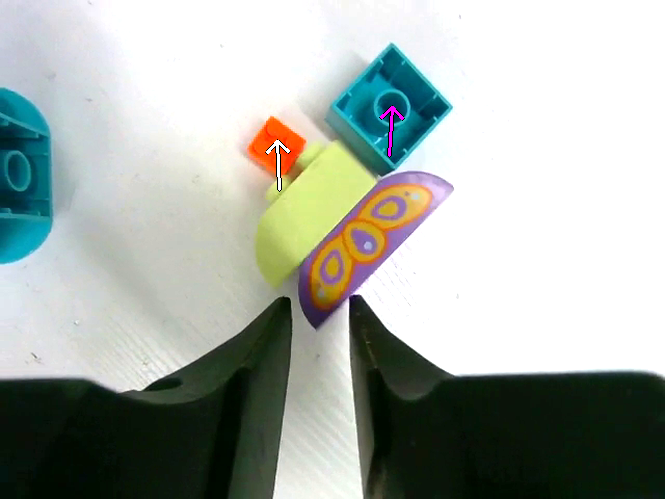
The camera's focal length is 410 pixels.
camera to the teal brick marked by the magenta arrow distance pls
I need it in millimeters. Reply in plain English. Roughly 153 millimeters from the viewpoint.
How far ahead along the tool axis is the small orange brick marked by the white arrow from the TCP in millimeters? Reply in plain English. 45 millimeters from the fingertips.
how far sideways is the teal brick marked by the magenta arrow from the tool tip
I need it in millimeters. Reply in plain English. 27 millimeters to the right.
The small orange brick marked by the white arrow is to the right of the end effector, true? No
